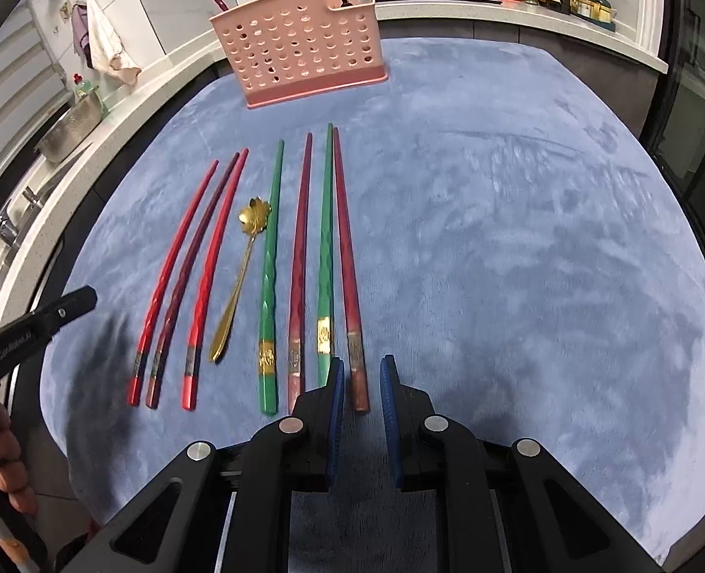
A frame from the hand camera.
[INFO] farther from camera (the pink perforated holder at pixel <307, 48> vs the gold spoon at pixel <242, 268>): The pink perforated holder
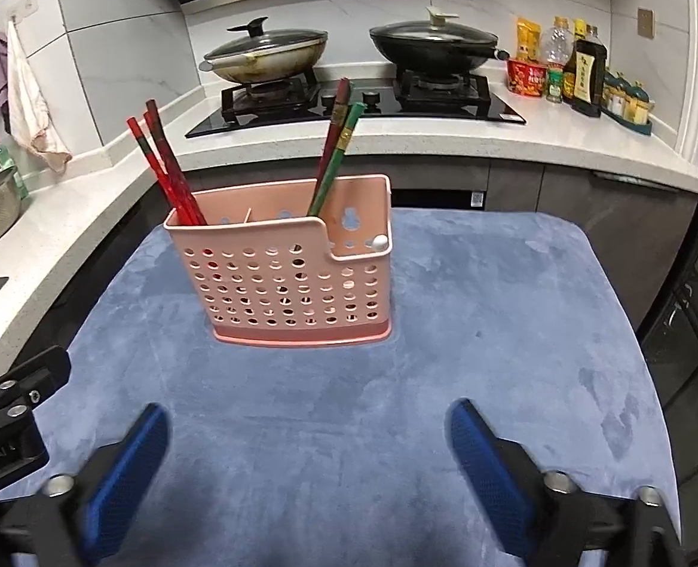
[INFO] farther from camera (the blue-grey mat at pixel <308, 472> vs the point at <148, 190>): The point at <148, 190>
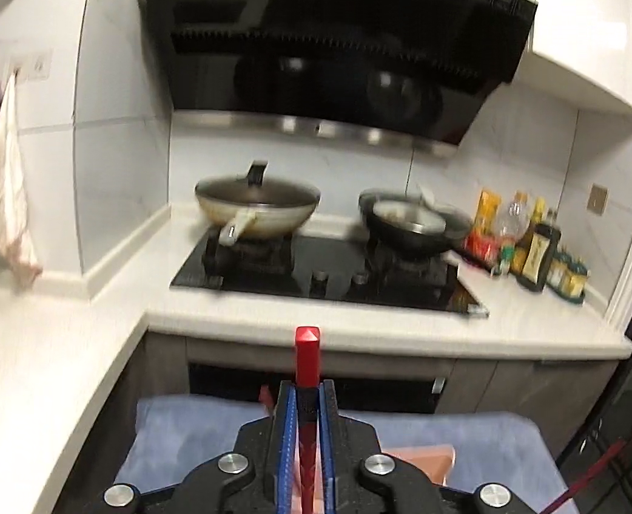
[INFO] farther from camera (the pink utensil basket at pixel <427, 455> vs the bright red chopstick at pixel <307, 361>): The pink utensil basket
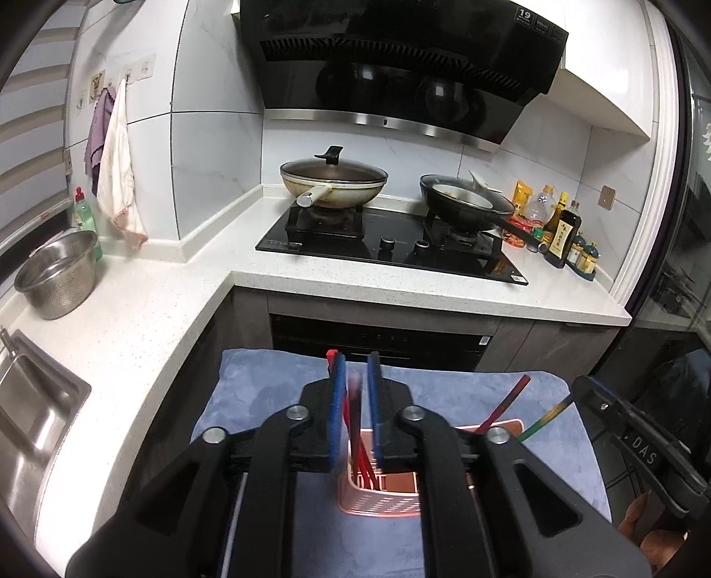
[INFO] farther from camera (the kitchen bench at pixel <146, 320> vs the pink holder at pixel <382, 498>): The kitchen bench
